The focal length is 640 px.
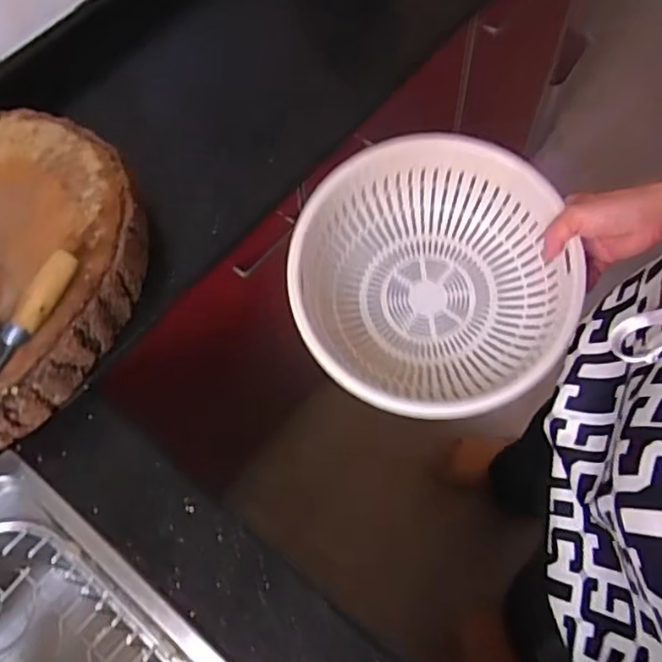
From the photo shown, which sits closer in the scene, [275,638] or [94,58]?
[275,638]

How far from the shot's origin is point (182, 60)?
0.952 m

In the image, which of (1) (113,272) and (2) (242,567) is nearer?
(2) (242,567)

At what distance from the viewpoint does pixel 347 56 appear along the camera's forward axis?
1021 millimetres

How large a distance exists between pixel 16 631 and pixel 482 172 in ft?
2.222

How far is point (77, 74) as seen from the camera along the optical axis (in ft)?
2.866

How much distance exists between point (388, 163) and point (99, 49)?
48.9 centimetres

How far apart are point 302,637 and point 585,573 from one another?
24.0 centimetres

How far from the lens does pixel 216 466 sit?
4.790 feet

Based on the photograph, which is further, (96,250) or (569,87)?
(569,87)

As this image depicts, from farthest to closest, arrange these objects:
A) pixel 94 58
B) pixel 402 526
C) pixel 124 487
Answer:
1. pixel 402 526
2. pixel 94 58
3. pixel 124 487

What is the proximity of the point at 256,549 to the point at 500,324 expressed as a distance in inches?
13.27

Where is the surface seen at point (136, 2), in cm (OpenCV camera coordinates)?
(-26.3, -44.6, 86.3)

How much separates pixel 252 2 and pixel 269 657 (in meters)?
0.853

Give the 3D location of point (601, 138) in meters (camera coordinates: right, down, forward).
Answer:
(0.769, -0.547, 1.809)

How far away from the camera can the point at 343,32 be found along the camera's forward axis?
3.267ft

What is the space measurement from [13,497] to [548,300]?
1.783ft

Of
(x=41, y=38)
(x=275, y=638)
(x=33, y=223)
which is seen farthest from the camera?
(x=41, y=38)

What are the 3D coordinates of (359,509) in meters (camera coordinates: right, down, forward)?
(0.068, 0.430, 1.536)

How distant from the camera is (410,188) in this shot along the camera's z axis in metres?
0.688

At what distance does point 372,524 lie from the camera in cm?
152.3

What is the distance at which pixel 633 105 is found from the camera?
5.813ft

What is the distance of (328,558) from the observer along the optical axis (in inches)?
57.74
